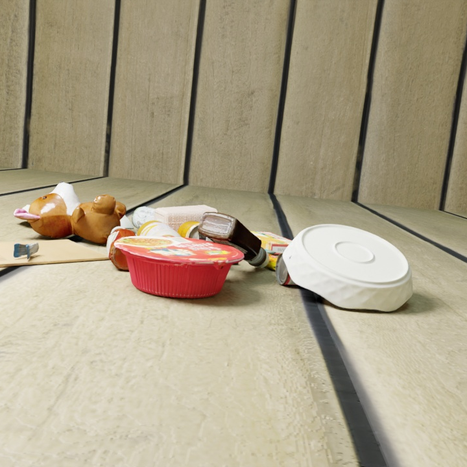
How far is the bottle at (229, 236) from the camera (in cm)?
101.9
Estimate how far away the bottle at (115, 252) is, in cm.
105.9
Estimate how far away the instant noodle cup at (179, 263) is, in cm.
88.5
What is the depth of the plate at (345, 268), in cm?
92.9
